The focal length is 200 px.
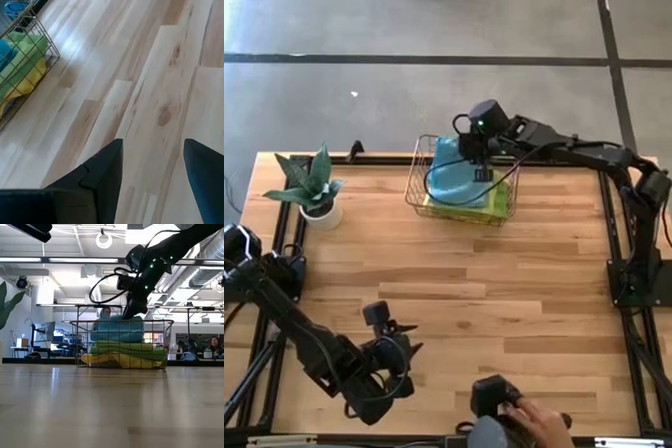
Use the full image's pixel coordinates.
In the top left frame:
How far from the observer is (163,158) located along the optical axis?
258 millimetres

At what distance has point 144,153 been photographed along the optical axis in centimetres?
27.3

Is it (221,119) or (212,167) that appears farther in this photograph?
(221,119)

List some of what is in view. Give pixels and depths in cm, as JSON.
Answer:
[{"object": "basket", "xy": [0, 81], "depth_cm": 38.5}]

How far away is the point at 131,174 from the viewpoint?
26.5cm

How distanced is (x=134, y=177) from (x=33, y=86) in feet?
0.95

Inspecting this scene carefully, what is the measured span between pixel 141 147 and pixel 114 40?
0.824 feet

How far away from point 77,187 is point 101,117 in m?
0.28

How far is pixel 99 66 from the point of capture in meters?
0.40

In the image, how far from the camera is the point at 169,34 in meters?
0.38

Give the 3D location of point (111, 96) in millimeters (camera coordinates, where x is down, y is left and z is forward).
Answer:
(-26, -1, 350)

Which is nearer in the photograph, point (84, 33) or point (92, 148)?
point (92, 148)

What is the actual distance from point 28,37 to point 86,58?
0.368 ft

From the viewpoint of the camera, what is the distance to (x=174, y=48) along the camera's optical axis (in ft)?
1.15

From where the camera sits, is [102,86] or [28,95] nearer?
[102,86]

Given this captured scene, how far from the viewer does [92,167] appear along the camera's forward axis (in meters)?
0.07

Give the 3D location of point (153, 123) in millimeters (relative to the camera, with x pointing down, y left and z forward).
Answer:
(17, -61, 291)

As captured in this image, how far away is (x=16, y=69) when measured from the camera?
39.8 cm
